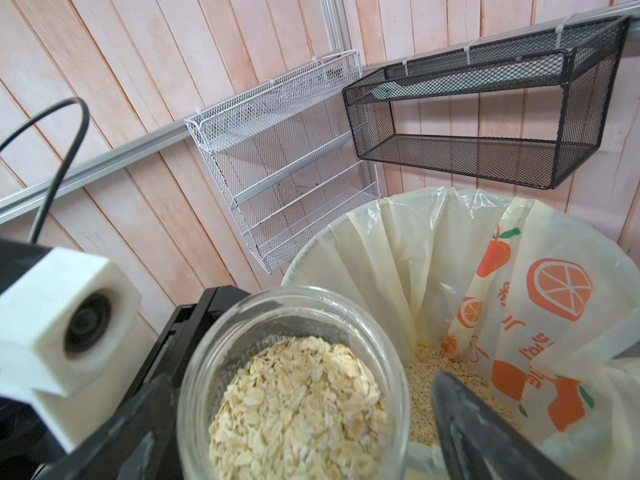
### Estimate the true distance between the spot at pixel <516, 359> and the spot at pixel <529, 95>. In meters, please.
0.370

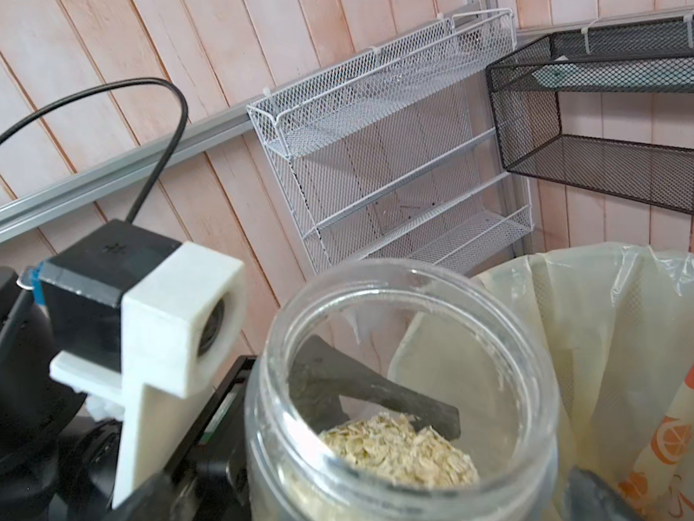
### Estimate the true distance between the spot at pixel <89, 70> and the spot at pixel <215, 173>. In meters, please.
0.164

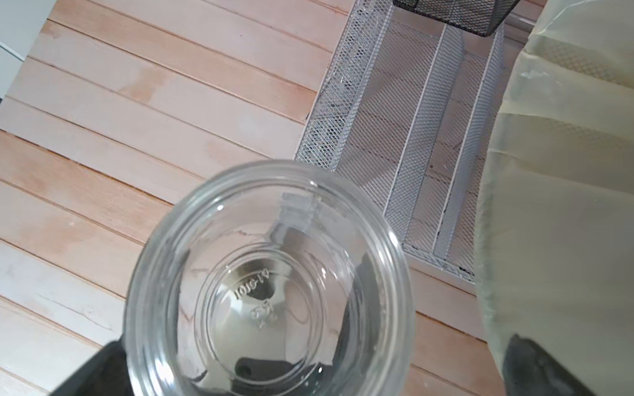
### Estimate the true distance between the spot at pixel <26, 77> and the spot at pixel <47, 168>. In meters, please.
0.155

